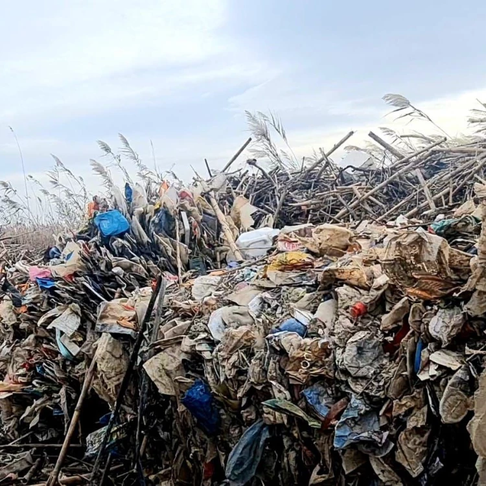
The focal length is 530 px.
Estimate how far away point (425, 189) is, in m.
4.121
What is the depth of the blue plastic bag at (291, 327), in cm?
229.3
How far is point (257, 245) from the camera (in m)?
4.105
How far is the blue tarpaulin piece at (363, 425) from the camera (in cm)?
183.2
